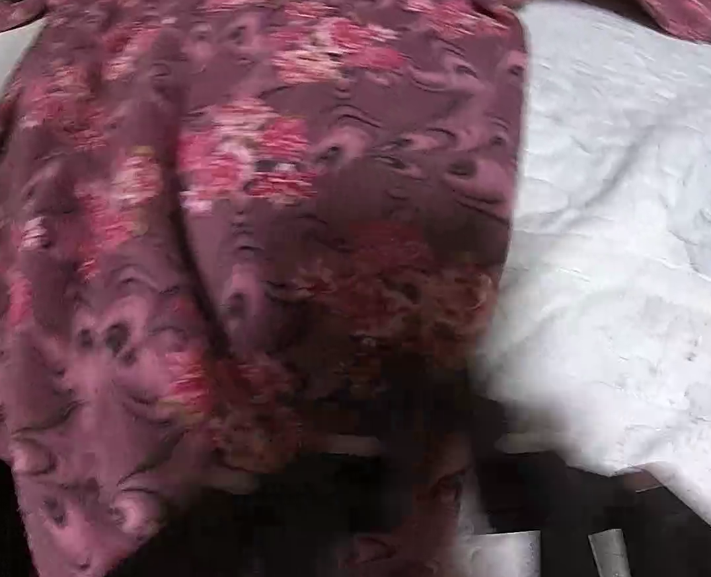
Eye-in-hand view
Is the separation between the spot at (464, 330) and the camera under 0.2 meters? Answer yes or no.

Yes.

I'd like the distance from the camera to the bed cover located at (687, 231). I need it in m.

About 0.111 meters.

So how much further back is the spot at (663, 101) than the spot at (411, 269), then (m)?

About 0.020 meters.

